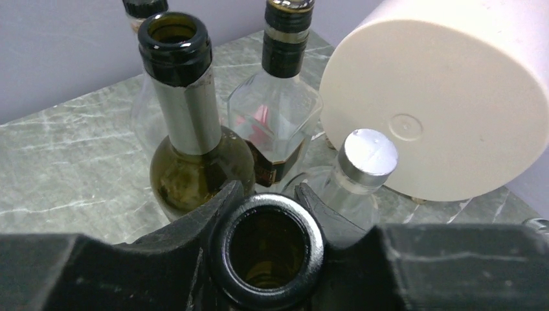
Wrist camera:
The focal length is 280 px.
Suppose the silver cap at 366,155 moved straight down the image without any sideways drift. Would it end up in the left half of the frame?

No

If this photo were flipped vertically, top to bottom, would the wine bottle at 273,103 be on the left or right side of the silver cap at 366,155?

Left

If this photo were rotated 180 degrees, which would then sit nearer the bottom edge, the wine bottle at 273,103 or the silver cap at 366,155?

The wine bottle

